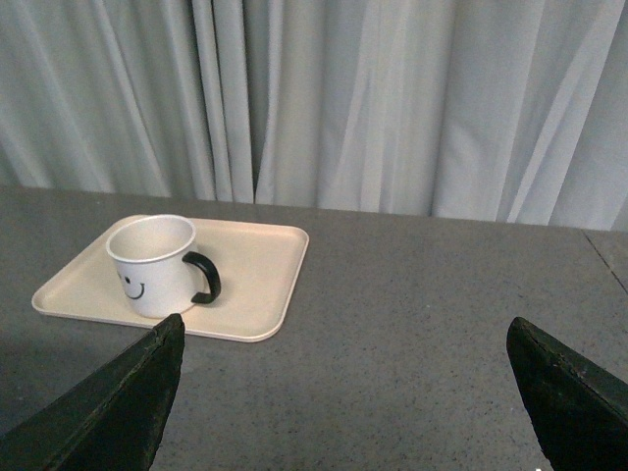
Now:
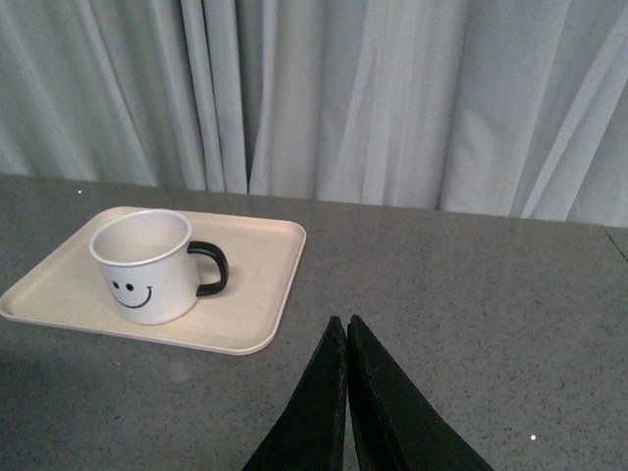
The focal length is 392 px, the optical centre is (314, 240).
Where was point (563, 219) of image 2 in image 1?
[546, 223]
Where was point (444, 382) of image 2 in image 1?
[434, 364]
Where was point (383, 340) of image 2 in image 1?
[379, 329]
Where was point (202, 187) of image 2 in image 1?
[212, 198]
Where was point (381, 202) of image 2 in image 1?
[377, 210]
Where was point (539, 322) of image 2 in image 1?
[520, 313]
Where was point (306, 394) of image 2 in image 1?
on the gripper
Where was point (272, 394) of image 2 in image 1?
[280, 375]
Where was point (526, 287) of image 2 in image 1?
[510, 283]
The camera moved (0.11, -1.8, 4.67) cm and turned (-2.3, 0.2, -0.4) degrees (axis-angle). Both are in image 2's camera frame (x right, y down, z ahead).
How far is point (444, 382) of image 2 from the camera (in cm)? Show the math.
Same point in image 1: (434, 364)
Lens distortion: small
With the camera's turn undone = (434, 364) rotated by (2.3, -0.2, 0.4) degrees = (430, 348)
Parallax in y = 348 - 382 = -34 px
Pixels from centre = 348 - 240 = 108 px
Depth = (focal length * move down - pixels from centre * move ahead) / parallax = (392 * (-1.8) - 108 * 4.67) / (-34) = (-705.6 - 504.36) / (-34) = -1209.96 / (-34) = 35.6 cm
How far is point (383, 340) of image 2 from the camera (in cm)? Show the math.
Same point in image 1: (379, 329)
Lens distortion: small
With the camera's turn undone = (379, 329) rotated by (2.3, -0.2, 0.4) degrees = (377, 313)
Parallax in y = 313 - 340 = -27 px
Pixels from centre = 313 - 240 = 73 px
Depth = (focal length * move down - pixels from centre * move ahead) / parallax = (392 * (-1.8) - 73 * 4.67) / (-27) = (-705.6 - 340.91) / (-27) = -1046.51 / (-27) = 38.8 cm
